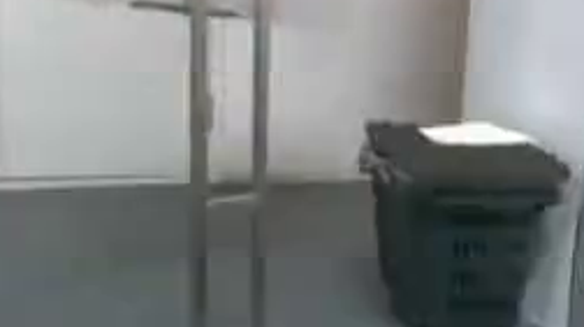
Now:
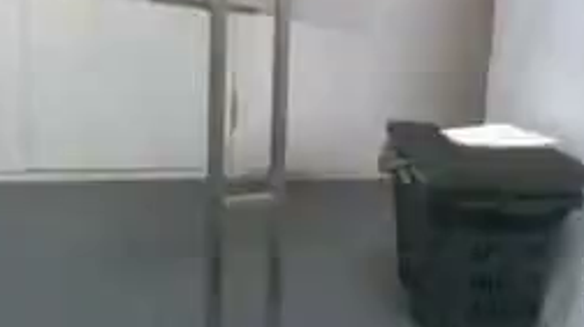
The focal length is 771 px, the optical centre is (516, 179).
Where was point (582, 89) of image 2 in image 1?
[558, 86]
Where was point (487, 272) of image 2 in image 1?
[469, 267]
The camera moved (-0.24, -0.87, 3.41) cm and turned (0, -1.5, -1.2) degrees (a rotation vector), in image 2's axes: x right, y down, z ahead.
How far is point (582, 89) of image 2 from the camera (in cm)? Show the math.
Match in image 1: (558, 86)
Lens distortion: small
Without the rotation = (558, 86) rotated by (0, 1.5, 1.2) degrees = (580, 87)
Parallax in x = 580 − 582 = -2 px, too small to triangulate
Depth by eye ≈ 172.9 cm
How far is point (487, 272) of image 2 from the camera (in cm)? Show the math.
Match in image 1: (469, 267)
Lens distortion: small
Without the rotation = (469, 267) rotated by (0, 1.5, 1.2) degrees = (487, 266)
Parallax in y = 266 − 272 = -6 px, too small to triangulate
Depth by eye ≈ 168.8 cm
